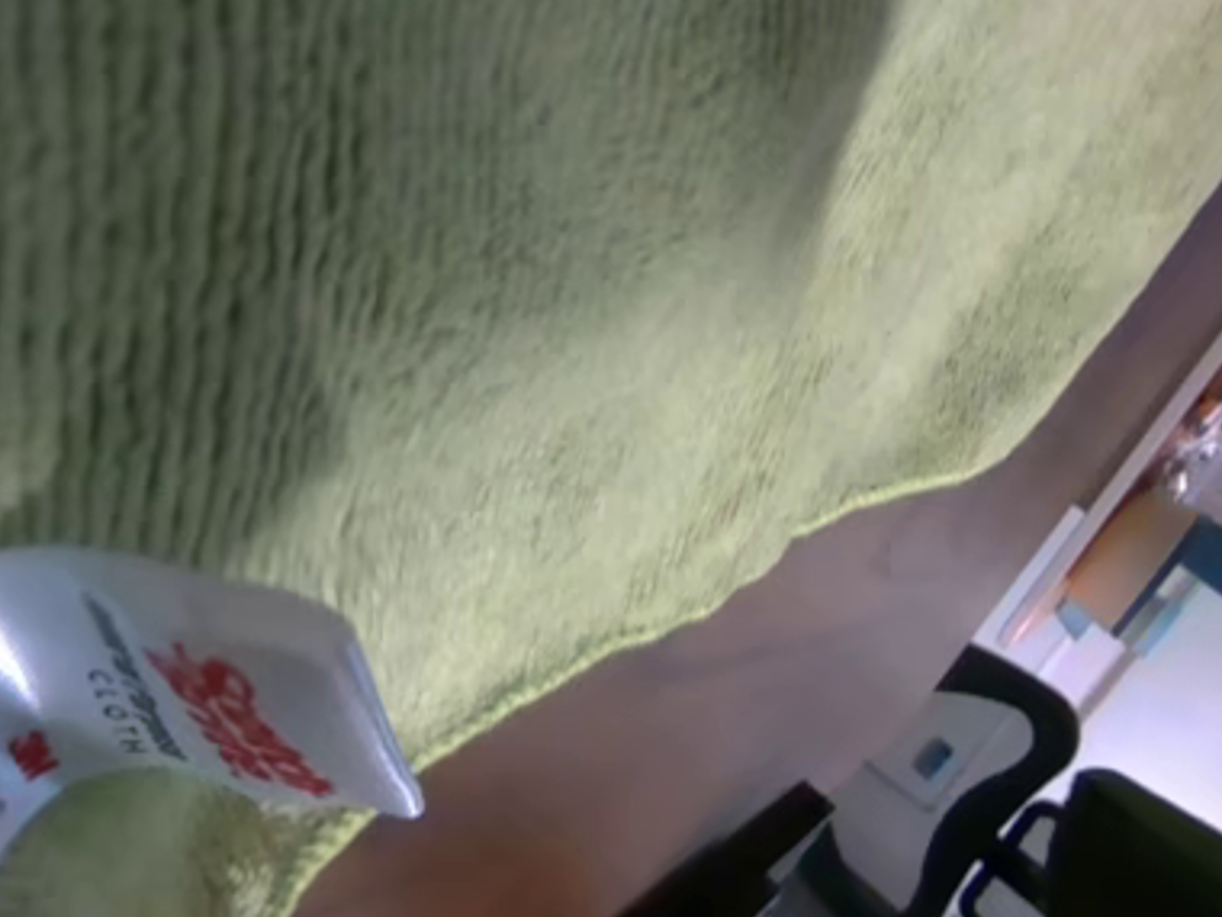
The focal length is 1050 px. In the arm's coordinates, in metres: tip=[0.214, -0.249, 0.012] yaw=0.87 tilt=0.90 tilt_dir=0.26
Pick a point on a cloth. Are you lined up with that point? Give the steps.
Cloth: at (361, 226)
Going straight down, the gripper lands at: (384, 625)
Error right in the image ≈ 0.008 m, after correcting for the viewing angle (in raw pixels, the point is left of the landing spot)
Error up in the image ≈ 0.047 m
Image right, in the arm's axes = (cos(yaw), sin(yaw)) = (cos(0.87), sin(0.87)) = (0.645, 0.764)
Image up, in the arm's axes = (-sin(yaw), cos(yaw)) = (-0.764, 0.645)
Move = error right · image right + error up · image up = 0.008 · (0.645, 0.764) + 0.047 · (-0.764, 0.645) = (-0.031, 0.036) m
Target = tip + move = (0.214, -0.249) + (-0.031, 0.036) = (0.183, -0.213) m
Length of the move = √((-0.031)² + 0.036²) = 0.048 m
Lined up (within 0.02 m)? 0.048 ≥ 0.02, so no
